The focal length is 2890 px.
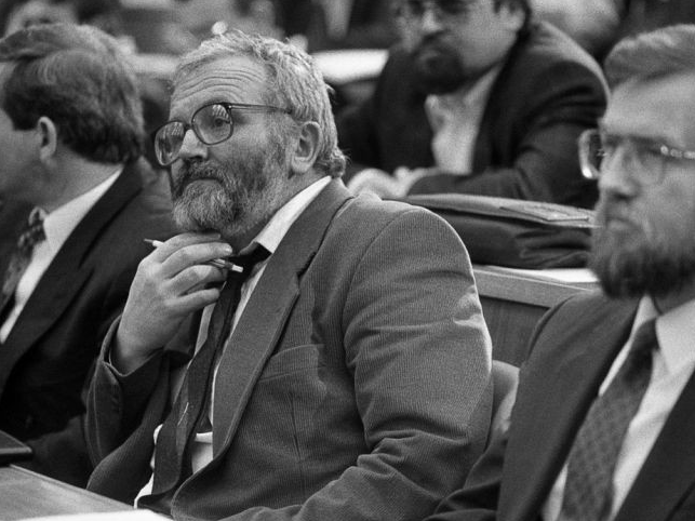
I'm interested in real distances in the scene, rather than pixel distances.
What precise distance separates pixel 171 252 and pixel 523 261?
111 cm

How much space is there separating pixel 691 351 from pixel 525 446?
306 mm

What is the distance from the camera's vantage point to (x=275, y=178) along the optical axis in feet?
15.7

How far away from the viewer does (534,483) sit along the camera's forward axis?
11.1ft

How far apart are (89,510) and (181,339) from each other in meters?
1.19

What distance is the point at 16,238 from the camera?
6.65 metres

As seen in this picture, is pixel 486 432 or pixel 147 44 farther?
pixel 147 44

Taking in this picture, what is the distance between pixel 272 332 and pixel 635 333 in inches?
45.5

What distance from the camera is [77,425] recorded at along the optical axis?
5.48 m

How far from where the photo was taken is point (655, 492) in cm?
313

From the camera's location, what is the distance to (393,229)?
176 inches

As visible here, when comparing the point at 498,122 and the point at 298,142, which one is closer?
the point at 298,142

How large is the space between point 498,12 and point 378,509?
4.02 metres

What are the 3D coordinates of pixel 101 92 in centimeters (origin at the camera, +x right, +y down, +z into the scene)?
(-55, -37, 644)

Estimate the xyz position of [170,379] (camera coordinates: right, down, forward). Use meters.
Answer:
(-0.30, 0.20, 4.96)

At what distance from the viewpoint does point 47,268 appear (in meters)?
6.09

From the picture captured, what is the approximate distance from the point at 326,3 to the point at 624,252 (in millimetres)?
11096

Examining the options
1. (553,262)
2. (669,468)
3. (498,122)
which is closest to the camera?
(669,468)

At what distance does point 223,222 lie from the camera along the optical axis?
475 cm

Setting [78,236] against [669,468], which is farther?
[78,236]

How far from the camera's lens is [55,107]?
6394mm

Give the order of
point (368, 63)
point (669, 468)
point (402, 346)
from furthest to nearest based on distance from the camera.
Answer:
1. point (368, 63)
2. point (402, 346)
3. point (669, 468)

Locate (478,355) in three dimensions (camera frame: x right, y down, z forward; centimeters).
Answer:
(19, 14, 426)
